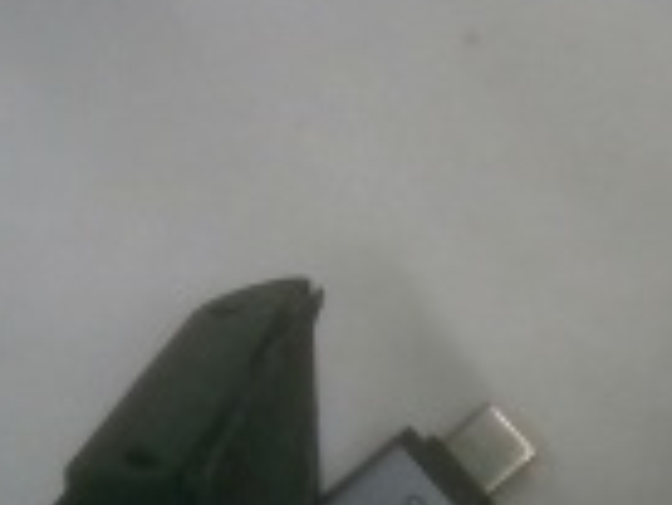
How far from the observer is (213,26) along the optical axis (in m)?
0.137

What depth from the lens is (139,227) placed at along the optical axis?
12.8 centimetres

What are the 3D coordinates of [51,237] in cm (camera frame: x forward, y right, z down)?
(12.8, -3.2, -0.2)

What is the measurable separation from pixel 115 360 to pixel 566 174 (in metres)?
0.056

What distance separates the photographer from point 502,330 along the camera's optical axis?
4.71 inches

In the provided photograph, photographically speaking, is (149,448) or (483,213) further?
(483,213)

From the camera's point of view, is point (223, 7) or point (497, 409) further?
point (223, 7)

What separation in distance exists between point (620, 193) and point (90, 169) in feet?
0.205

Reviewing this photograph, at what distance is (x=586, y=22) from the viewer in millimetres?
133

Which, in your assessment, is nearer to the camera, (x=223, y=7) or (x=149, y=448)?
(x=149, y=448)

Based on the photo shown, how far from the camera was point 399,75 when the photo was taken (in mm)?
132

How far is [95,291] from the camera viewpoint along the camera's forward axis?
0.411 feet

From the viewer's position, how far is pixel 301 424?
0.296ft

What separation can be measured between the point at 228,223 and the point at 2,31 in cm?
3.8

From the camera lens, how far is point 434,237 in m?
0.124

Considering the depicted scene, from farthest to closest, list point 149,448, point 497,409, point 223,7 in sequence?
point 223,7 > point 497,409 > point 149,448

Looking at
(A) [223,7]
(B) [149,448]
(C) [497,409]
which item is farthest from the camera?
(A) [223,7]

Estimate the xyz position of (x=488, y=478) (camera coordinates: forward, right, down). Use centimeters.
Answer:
(11.3, 1.6, 2.4)

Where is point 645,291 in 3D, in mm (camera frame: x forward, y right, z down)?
(120, 36, 5)

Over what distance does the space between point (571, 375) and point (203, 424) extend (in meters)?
0.058

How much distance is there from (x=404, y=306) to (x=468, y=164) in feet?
0.064

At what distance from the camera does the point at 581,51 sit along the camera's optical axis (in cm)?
13.2

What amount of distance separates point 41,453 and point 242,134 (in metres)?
0.042
